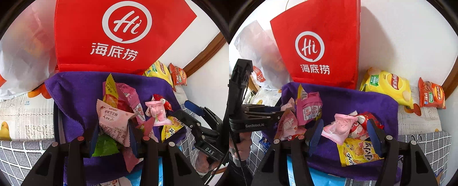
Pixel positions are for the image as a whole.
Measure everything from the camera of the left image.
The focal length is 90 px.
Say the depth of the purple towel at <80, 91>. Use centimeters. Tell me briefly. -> Approximately 17.5 cm.
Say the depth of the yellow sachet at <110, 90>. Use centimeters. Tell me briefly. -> Approximately 14.1 cm.
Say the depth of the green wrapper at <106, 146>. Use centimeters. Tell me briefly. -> Approximately 10.5 cm.
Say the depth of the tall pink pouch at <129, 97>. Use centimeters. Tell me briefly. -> Approximately 14.3 cm.
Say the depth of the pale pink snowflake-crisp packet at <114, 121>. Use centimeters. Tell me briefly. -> Approximately 10.7 cm.
